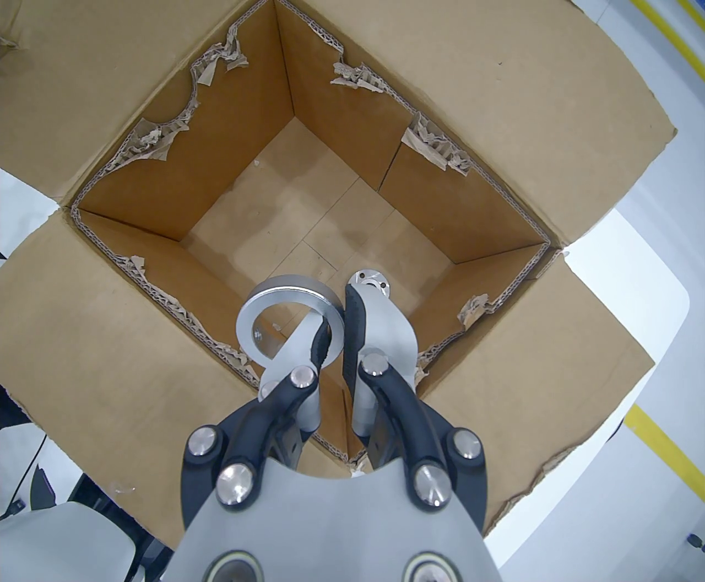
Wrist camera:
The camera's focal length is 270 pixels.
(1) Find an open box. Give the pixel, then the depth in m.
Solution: column 468, row 216, 0.25 meters
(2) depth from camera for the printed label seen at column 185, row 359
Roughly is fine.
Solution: Printed label not found
